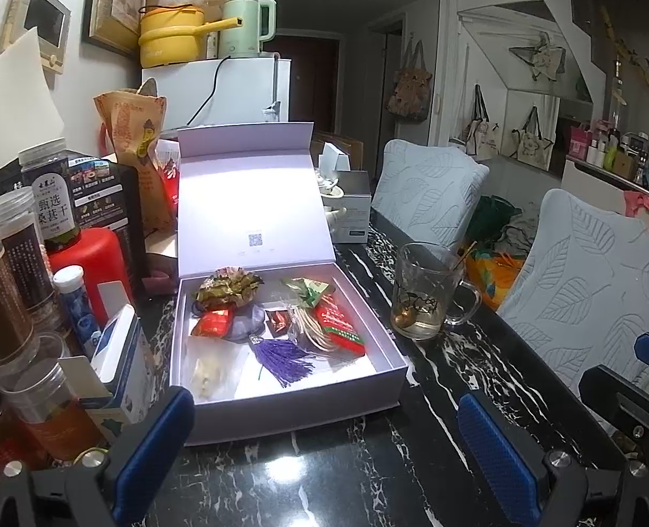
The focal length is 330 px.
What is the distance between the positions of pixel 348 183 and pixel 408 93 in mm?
1940

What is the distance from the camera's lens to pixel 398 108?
87.87 inches

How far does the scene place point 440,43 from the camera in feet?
5.366

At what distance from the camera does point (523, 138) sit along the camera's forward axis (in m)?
2.063

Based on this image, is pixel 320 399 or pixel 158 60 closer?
pixel 320 399

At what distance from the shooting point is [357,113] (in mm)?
3415

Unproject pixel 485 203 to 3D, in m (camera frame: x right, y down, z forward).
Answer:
(1.083, -0.424, 2.005)

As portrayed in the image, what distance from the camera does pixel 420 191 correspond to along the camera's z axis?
2.933ft

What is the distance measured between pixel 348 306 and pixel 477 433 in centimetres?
34.1

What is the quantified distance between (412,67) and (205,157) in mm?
2241

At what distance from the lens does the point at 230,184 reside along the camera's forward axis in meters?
0.491

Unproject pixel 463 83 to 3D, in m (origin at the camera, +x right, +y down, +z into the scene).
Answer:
(0.914, -1.221, 1.793)

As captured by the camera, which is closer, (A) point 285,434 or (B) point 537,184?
(A) point 285,434

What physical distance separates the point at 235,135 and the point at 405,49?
237.1 cm

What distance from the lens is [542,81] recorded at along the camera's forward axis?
189.0cm

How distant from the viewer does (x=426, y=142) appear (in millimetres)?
2114

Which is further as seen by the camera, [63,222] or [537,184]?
[537,184]

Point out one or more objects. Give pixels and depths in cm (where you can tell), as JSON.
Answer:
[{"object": "gold-green fabric flower", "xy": [229, 290], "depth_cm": 38.5}, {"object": "glass mug", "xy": [424, 303]}, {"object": "black marble desk", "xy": [336, 510], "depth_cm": 20.9}, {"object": "red-green packet", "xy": [338, 327], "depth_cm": 37.9}, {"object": "purple tassel", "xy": [282, 356], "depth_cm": 36.5}, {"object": "small red sachet", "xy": [213, 324], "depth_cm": 35.4}]
